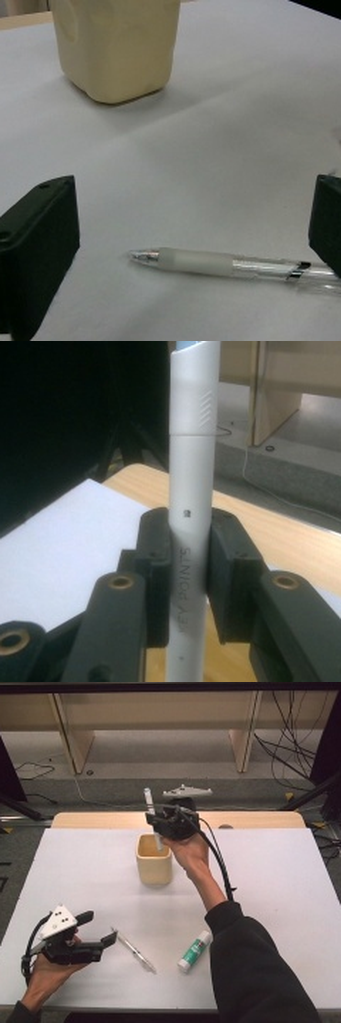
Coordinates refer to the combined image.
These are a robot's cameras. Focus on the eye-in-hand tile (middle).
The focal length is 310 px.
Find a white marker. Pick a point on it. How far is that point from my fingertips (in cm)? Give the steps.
Where the fingertips would meet: pixel (183, 529), depth ≈ 11.2 cm
White marker: pixel (192, 482), depth ≈ 8.5 cm
Ahead = object depth - fingertip depth = 8.5 - 11.2 = -2.7 cm
Right of the fingertips ≈ 0.1 cm
Down from the fingertips ≈ -1.5 cm
Straight-line distance = √(ahead² + right² + down²) = √((-2.7)² + 0.1² + (-1.5)²) = 3.1 cm
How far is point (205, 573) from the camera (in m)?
0.09
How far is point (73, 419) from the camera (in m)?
1.17
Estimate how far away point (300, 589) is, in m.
0.07
